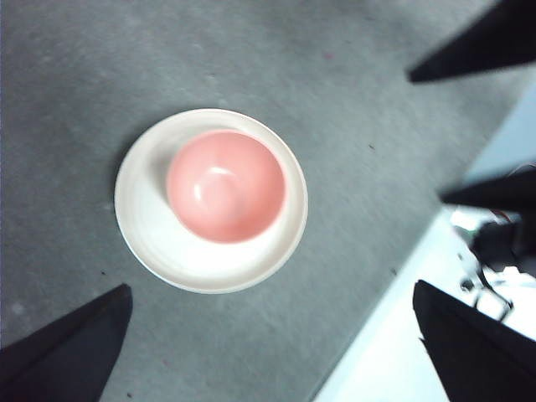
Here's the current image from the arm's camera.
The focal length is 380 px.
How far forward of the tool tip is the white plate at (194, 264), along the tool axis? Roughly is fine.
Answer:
26 cm.
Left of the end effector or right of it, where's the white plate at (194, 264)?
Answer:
Left.
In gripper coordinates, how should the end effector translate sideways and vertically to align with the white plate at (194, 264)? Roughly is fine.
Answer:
Left: 9 cm, down: 14 cm.
